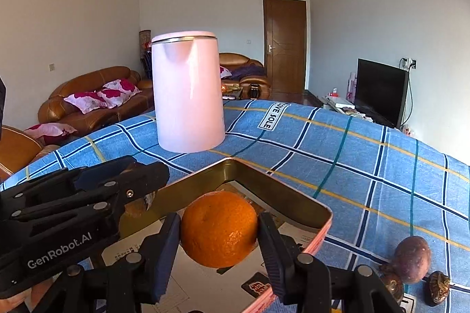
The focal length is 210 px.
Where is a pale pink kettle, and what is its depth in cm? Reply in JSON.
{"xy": [185, 58], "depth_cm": 30.1}
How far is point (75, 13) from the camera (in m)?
1.93
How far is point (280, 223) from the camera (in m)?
0.22
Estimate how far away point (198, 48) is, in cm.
30.0
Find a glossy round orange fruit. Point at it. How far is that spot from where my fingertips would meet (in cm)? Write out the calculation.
Where the fingertips would meet: pixel (219, 221), depth ~ 12.9 cm
Glossy round orange fruit: pixel (219, 221), depth ~ 10.3 cm
Forward = object depth - fingertip depth = 10.3 - 12.9 = -2.6 cm
Right of the fingertips ~ 0.0 cm
Down from the fingertips ~ -0.7 cm
Total distance = sqrt(forward**2 + right**2 + down**2) = sqrt((-2.6)**2 + 0.0**2 + (-0.7)**2) = 2.7 cm
